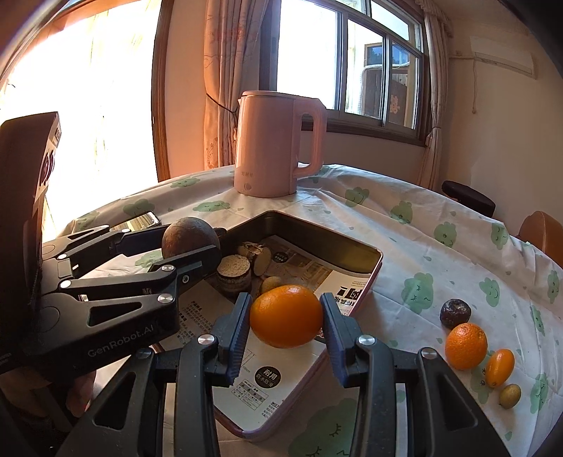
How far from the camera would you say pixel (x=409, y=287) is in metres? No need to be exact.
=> 0.22m.
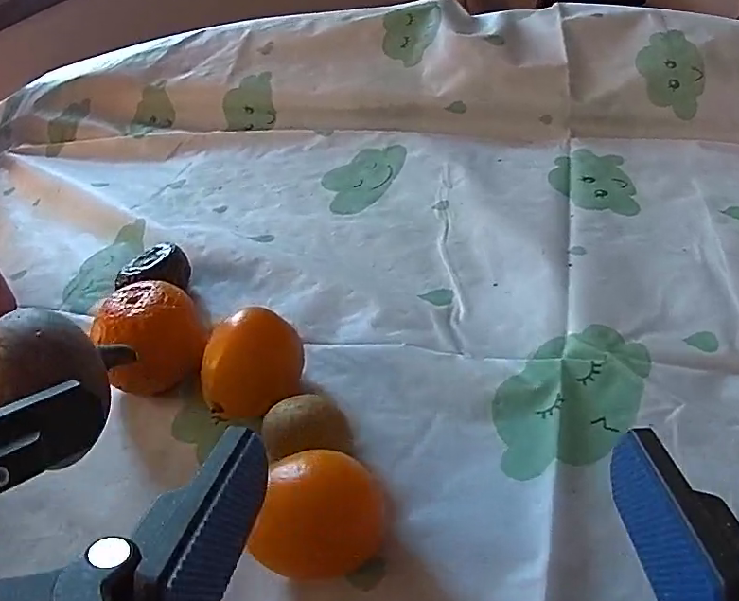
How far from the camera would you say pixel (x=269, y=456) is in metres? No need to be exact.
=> 0.17m.
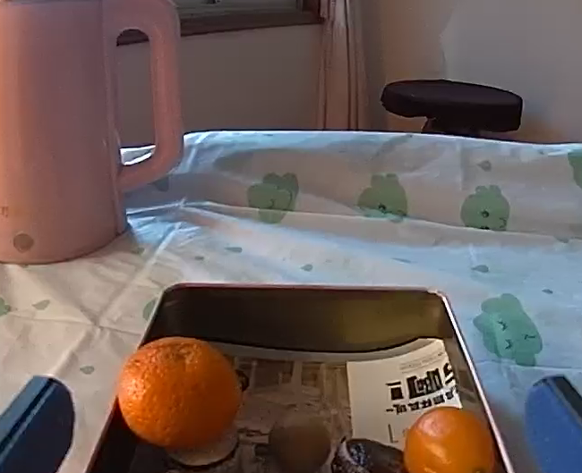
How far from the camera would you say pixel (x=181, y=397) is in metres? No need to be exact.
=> 0.19m.
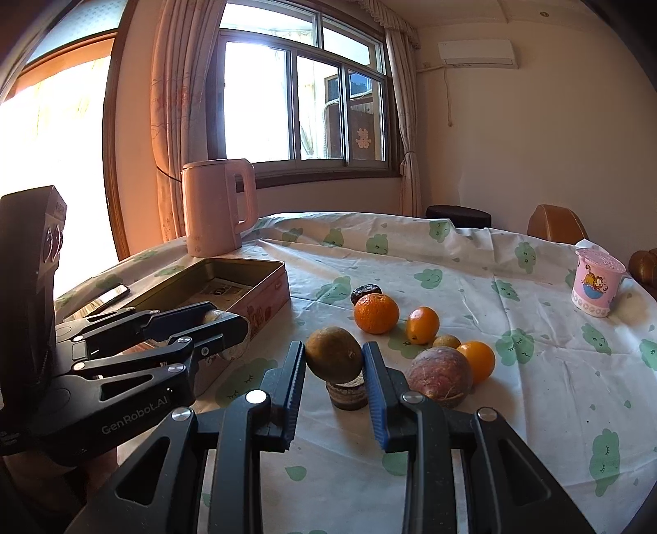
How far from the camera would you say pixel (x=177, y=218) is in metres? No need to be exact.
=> 0.95m.
